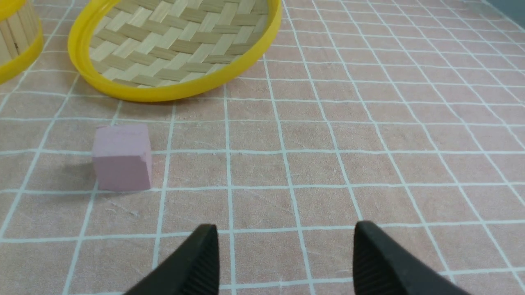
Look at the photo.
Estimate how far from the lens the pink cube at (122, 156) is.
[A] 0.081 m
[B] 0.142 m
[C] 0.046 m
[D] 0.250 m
[D] 0.250 m

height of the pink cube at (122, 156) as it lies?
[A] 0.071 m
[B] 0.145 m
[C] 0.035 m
[C] 0.035 m

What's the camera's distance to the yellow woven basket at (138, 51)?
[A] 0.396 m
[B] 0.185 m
[A] 0.396 m

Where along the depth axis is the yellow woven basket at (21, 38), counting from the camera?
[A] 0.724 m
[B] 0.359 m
[B] 0.359 m

